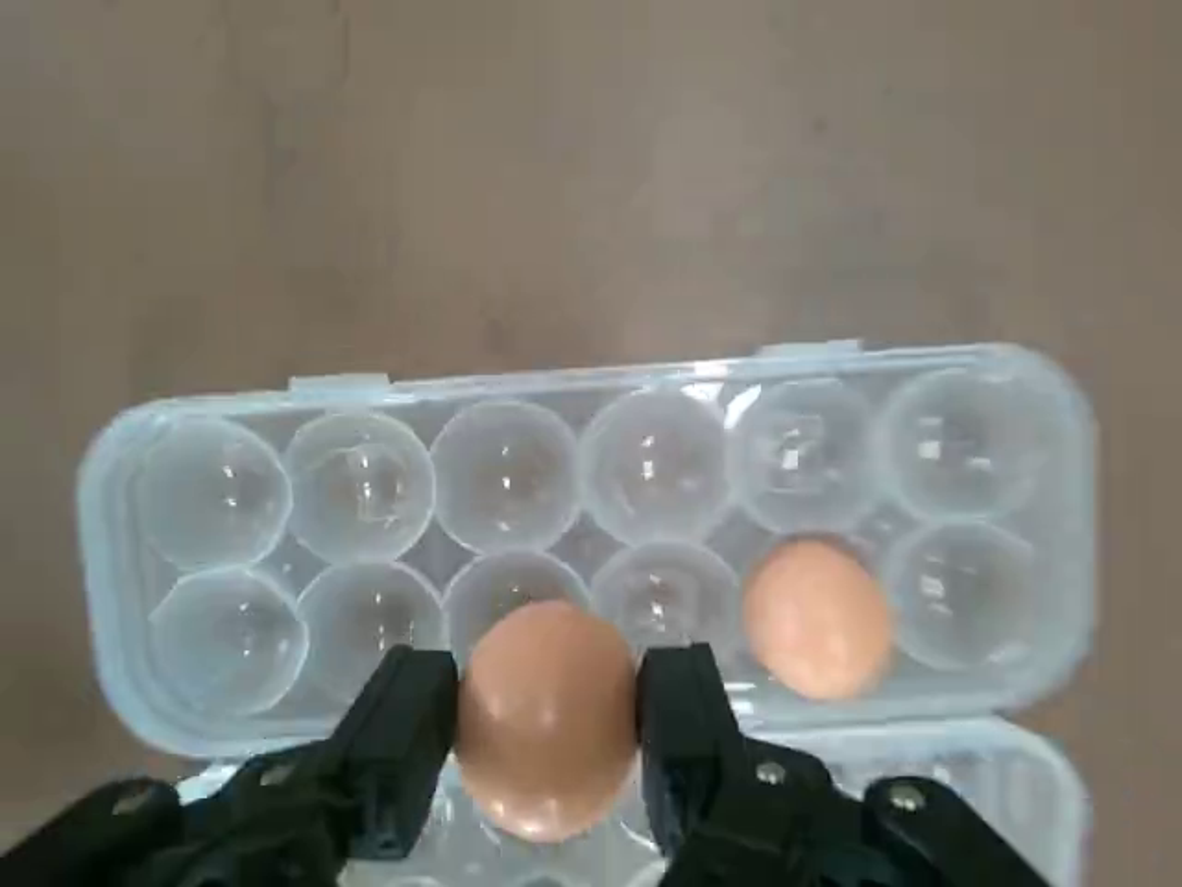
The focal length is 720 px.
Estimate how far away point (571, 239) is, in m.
0.25
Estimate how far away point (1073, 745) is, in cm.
25.5
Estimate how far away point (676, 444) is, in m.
0.23
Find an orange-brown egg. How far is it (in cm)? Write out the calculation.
Position in the image: (545, 719)
Endpoints: (546, 601), (546, 841)
Apparent size = 841 - 601 = 240 px
Real size ≈ 4.3 cm
Depth = focal length * real size / apparent size = 720 * 4.3 / 240 = 12.9 cm
